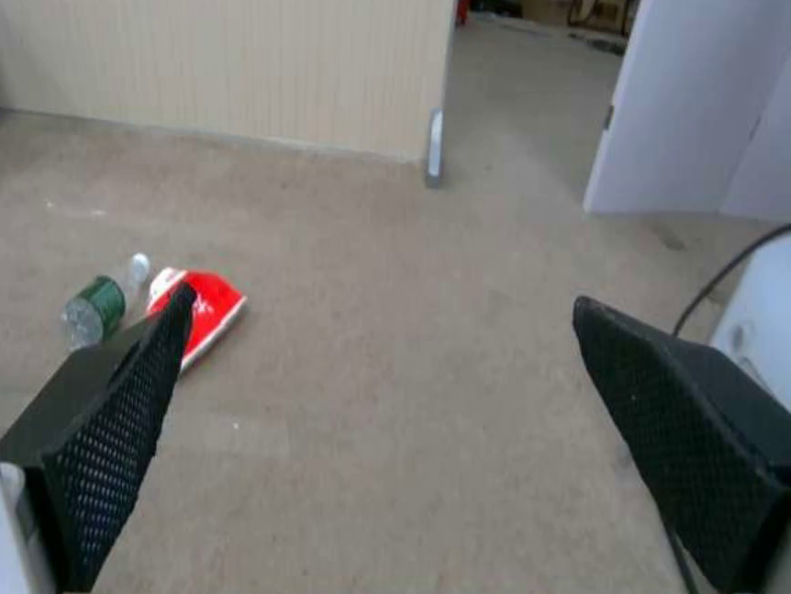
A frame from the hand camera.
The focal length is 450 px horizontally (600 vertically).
Along whichever side is longest, how long is the bottle?
A) 26.8 cm
B) 16.2 cm
C) 9.8 cm
-> B
Distance of the bottle from the lens?
A) 94.5 cm
B) 62.2 cm
-> B
